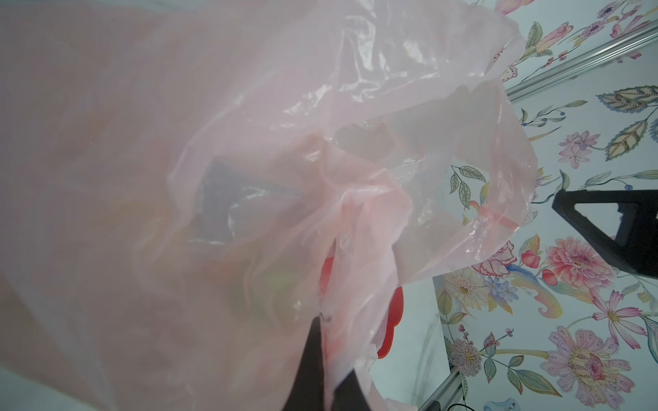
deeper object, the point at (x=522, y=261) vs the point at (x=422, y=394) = The point at (x=522, y=261)
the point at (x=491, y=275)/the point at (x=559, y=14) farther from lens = The point at (x=491, y=275)
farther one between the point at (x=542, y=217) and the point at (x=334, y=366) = The point at (x=542, y=217)
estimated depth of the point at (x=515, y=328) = 63.3 centimeters
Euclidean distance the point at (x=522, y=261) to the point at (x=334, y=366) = 81.2 centimeters
